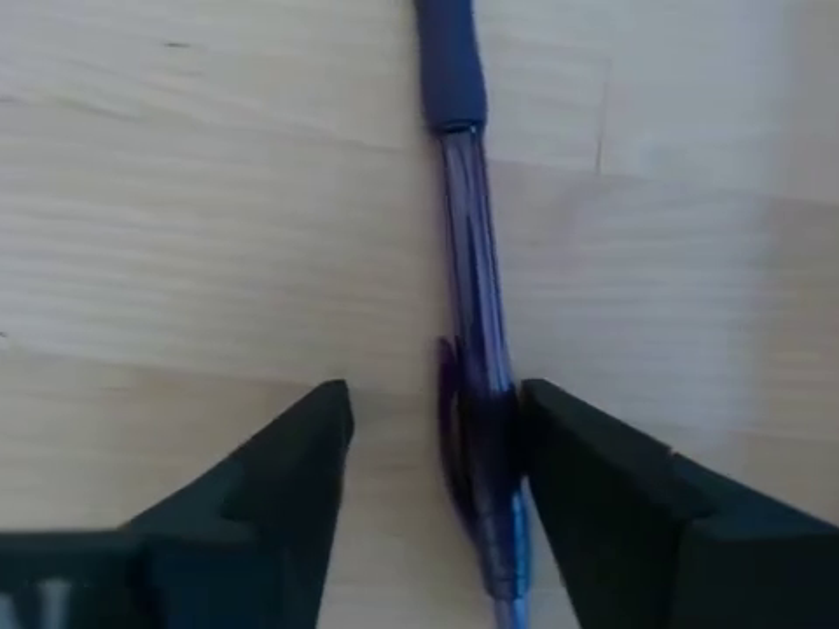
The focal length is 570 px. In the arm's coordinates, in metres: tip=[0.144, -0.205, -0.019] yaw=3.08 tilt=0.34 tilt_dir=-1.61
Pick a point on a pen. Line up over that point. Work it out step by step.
Pen: at (471, 350)
Where the gripper would land: (442, 408)
Gap right in the image ≈ 0.004 m
Gap up in the image ≈ 0.012 m
Image right, in the arm's axes = (cos(yaw), sin(yaw)) = (cos(3.08), sin(3.08)) = (-0.998, 0.062)
Image up, in the arm's axes = (-sin(yaw), cos(yaw)) = (-0.062, -0.998)
Move = gap right * image right + gap up * image up = 0.004 * (-0.998, 0.062) + 0.012 * (-0.062, -0.998) = (-0.005, -0.012) m
Target = tip + move = (0.144, -0.205) + (-0.005, -0.012) = (0.139, -0.217) m
Length of the move = sqrt((-0.005)^2 + (-0.012)^2) = 0.013 m
Lined up before moving (within 0.02 m)? 0.013 < 0.02, so yes
